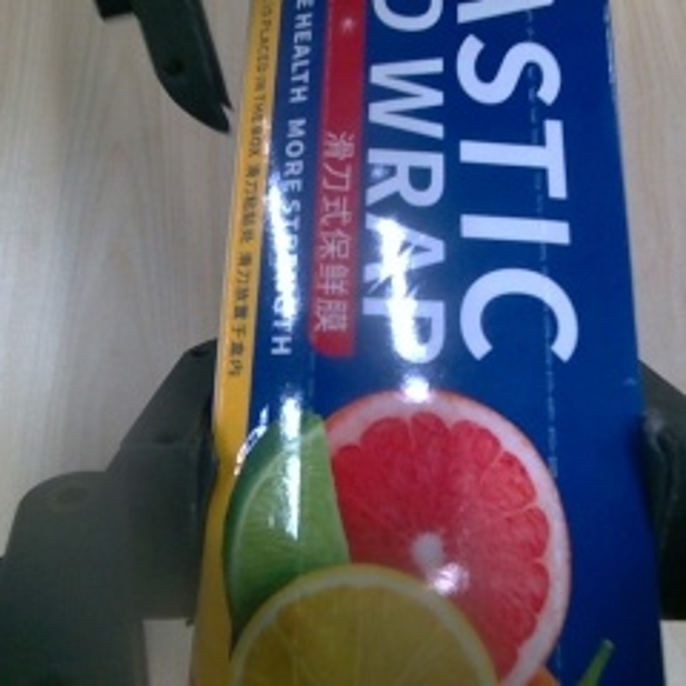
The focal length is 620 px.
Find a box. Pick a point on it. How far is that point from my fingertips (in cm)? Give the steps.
Where the fingertips would meet: at (394, 378), depth ≈ 11.2 cm
Box: at (455, 258), depth ≈ 6.7 cm
Forward = object depth - fingertip depth = 6.7 - 11.2 = -4.5 cm
Right of the fingertips ≈ 0.3 cm
Down from the fingertips ≈ -1.6 cm
Total distance = √(forward² + right² + down²) = √((-4.5)² + 0.3² + (-1.6)²) = 4.8 cm
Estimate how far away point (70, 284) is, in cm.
21.3
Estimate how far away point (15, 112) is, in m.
0.235
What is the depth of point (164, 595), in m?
0.065
